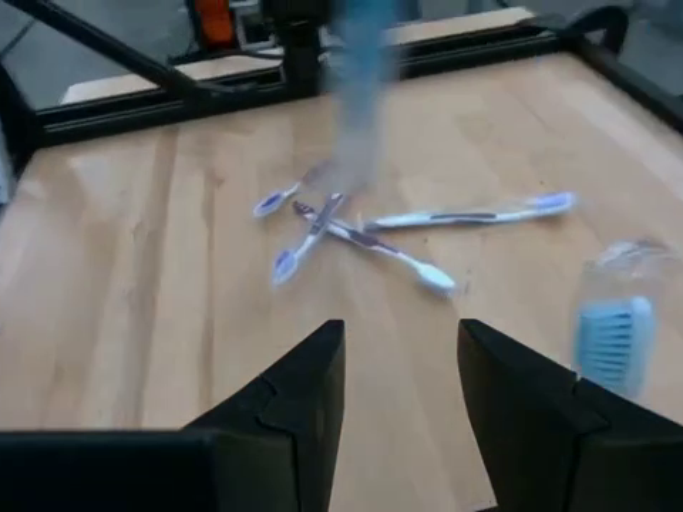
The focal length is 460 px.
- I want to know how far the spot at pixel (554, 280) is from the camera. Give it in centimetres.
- Close to 35.6 centimetres.
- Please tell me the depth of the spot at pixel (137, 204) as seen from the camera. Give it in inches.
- It's 19.2 inches away.
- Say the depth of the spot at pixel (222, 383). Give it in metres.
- It's about 0.328 metres away.
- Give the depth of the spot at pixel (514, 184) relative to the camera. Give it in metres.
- 0.442 metres or so.
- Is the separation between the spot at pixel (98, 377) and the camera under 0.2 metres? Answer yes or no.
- no
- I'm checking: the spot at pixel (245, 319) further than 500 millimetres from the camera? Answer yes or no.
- no
